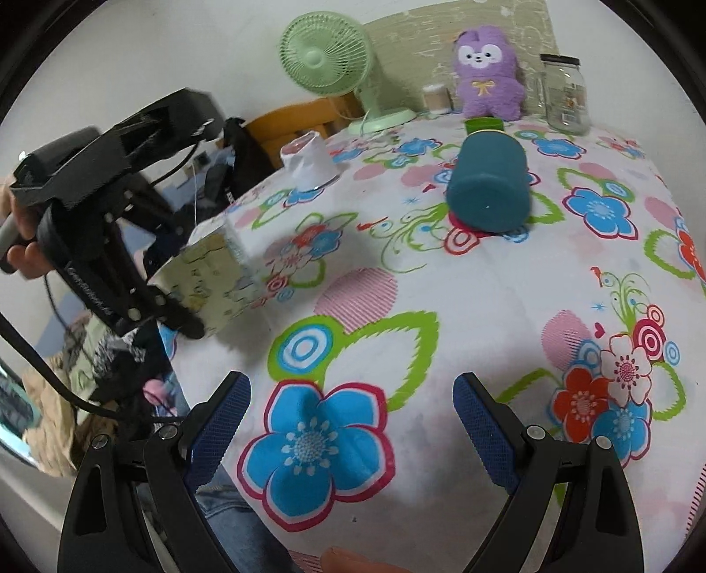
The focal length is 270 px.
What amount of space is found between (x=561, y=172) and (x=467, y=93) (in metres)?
0.303

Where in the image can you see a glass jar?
(565, 93)

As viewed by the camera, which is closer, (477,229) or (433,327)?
(433,327)

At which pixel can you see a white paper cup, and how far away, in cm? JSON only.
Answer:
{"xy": [309, 163], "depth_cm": 32.9}

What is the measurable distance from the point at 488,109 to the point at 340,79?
0.980ft

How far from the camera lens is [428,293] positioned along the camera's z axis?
16.9 centimetres

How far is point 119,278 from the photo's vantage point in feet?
0.368

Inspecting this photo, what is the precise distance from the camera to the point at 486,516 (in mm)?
75

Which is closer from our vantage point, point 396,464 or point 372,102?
point 396,464

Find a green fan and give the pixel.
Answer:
[336, 62]

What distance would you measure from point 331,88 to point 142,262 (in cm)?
113.0

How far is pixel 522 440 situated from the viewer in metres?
0.063

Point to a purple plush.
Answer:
(486, 75)

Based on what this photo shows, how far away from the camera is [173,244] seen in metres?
0.186

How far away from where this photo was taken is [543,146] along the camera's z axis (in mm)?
257

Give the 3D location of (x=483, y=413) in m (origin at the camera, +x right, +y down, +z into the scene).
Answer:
(0.046, 0.039, 0.081)

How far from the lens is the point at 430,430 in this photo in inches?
4.44

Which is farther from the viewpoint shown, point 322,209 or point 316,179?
point 316,179

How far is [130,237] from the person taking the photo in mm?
1010

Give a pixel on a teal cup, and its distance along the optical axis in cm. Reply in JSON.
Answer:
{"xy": [490, 185], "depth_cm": 15.3}

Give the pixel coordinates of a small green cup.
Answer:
[483,124]

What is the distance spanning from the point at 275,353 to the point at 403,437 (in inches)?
4.11

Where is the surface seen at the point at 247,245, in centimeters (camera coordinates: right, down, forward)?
(-13.1, -7.1, 32.0)
